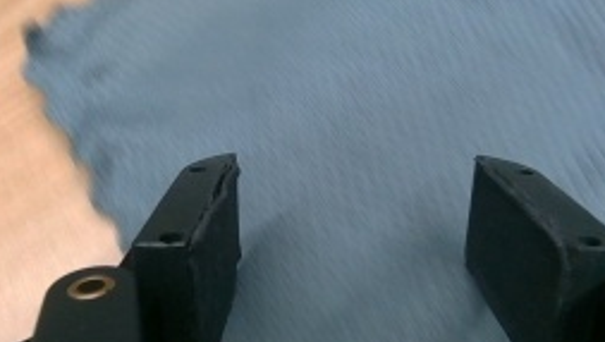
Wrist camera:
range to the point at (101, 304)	62 millimetres.
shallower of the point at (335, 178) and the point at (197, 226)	The point at (197, 226).
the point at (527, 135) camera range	123 millimetres.
